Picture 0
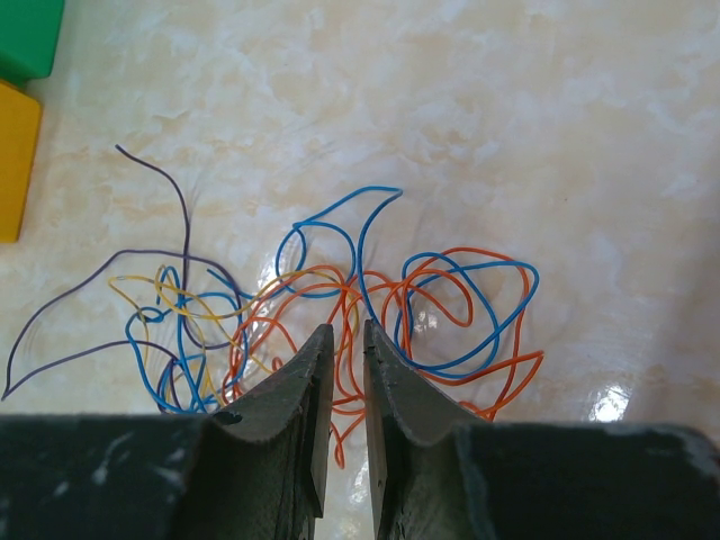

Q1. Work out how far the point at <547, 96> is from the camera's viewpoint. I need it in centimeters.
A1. 21.1 centimeters

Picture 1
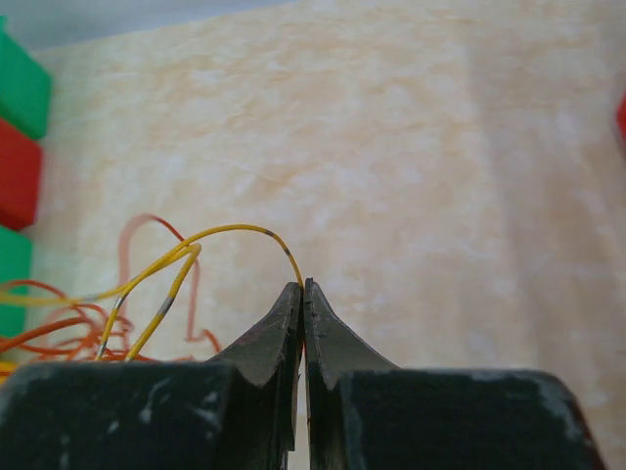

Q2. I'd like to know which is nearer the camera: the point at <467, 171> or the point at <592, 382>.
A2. The point at <592, 382>

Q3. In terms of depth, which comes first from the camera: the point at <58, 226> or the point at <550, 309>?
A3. The point at <550, 309>

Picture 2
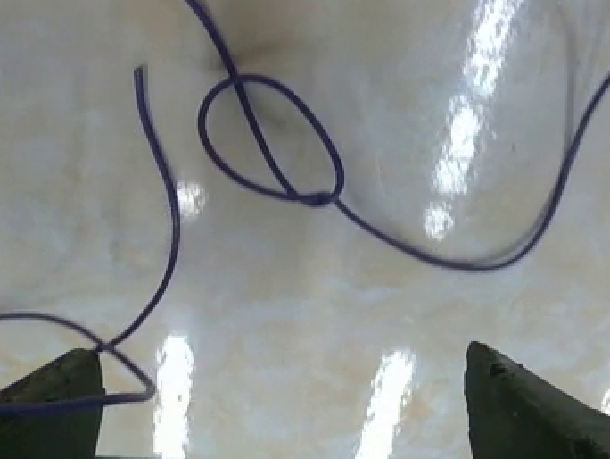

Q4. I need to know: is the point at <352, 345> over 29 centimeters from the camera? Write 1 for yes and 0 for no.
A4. 0

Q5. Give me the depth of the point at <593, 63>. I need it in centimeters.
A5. 17.1 centimeters

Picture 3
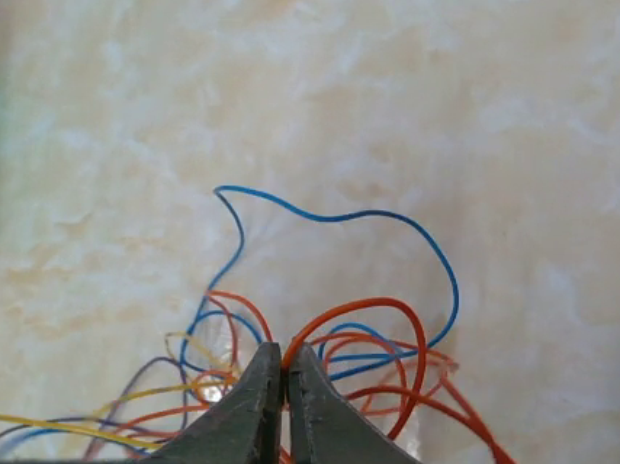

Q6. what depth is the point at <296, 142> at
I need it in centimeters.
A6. 29.0 centimeters

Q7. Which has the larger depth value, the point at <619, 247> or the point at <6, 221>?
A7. The point at <6, 221>

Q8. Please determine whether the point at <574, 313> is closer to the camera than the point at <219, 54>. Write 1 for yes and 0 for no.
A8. 1

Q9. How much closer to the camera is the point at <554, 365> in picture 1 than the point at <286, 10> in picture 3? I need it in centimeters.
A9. 7.5 centimeters

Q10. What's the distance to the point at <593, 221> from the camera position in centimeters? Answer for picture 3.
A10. 23.2 centimeters

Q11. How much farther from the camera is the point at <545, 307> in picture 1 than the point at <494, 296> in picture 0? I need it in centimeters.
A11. 4.8 centimeters

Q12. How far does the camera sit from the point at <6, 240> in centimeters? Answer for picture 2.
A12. 17.6 centimeters

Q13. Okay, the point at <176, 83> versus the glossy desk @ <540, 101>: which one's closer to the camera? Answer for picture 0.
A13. The glossy desk @ <540, 101>

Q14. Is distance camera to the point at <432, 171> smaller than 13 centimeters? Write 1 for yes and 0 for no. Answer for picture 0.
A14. 0

